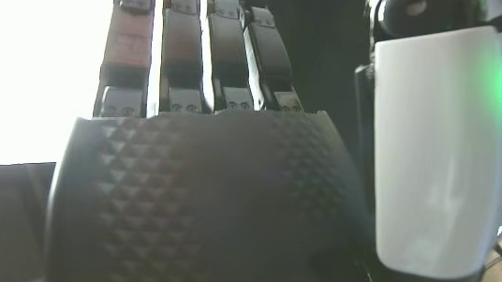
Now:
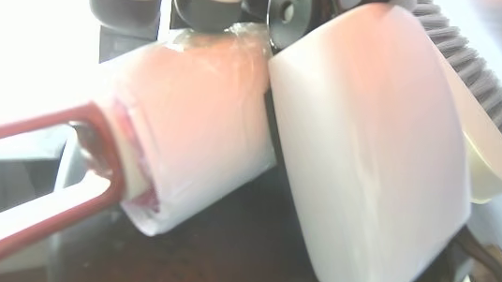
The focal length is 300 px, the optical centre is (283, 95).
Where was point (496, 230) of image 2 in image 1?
out of view
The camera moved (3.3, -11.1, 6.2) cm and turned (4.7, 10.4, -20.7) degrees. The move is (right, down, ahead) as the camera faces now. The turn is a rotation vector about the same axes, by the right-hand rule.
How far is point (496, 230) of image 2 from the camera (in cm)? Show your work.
Match in image 1: out of view, so can't triangulate
Estimated depth: about 33.5 cm
